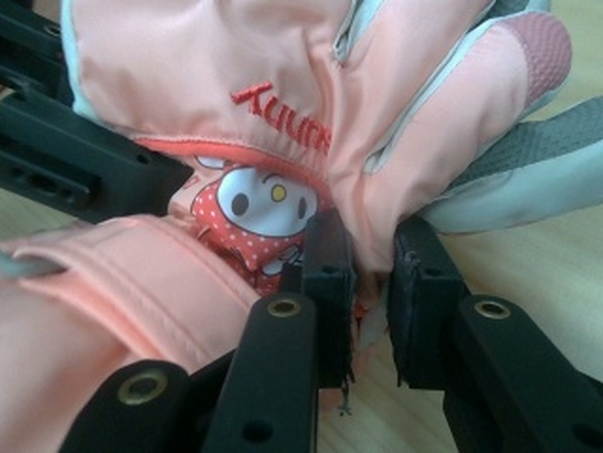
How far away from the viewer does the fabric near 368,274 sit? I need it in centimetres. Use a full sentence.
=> The fabric near 368,274 sits 9.4 cm from the camera.
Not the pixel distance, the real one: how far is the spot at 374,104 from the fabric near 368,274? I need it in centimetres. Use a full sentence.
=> As the crow flies, the spot at 374,104 to the fabric near 368,274 is 3.7 cm.
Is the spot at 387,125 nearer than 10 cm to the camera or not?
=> Yes.
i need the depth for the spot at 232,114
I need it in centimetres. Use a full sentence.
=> From where the picture was taken, the spot at 232,114 is about 8.1 cm away.
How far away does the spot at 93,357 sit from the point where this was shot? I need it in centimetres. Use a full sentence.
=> The estimated depth of the spot at 93,357 from the camera is 7.6 cm.
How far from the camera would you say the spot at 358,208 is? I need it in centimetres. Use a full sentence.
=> Relative to the camera, the spot at 358,208 sits at a depth of 9.3 cm.
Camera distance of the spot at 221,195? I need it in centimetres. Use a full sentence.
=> The spot at 221,195 has a depth from the camera of 8.6 cm.
